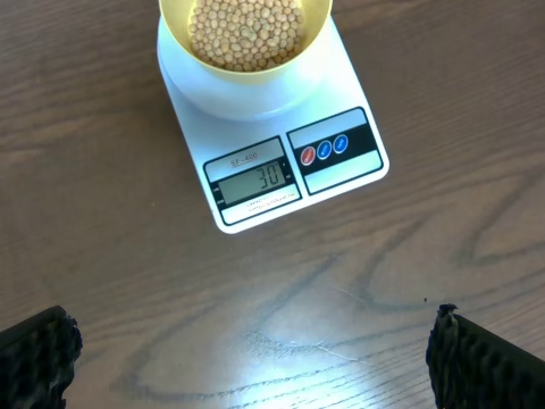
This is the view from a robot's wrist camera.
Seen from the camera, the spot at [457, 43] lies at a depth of 0.34 m.
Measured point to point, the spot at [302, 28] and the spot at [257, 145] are 0.10 m apart.
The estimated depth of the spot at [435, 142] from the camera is 0.33 m.
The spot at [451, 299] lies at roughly 0.32 m from the camera.
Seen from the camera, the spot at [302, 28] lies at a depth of 0.29 m.
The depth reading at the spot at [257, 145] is 0.30 m.
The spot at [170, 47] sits 0.28 m from the camera.
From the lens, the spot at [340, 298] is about 0.31 m away.
